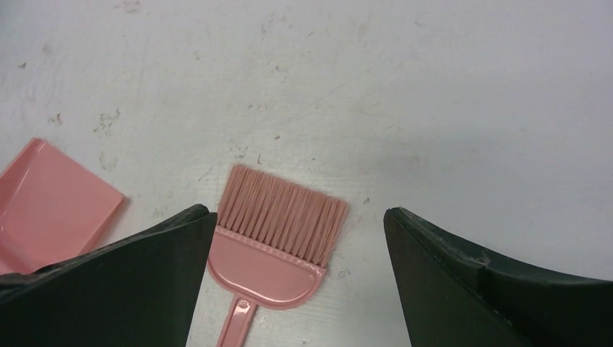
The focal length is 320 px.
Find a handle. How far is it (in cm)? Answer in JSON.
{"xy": [239, 318], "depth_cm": 29.2}
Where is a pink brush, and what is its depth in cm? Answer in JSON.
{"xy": [280, 222], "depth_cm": 30.0}
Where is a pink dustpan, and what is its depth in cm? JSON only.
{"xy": [60, 202], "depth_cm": 34.7}
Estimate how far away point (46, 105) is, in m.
0.372
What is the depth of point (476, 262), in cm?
7.8
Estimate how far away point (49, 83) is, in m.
0.377
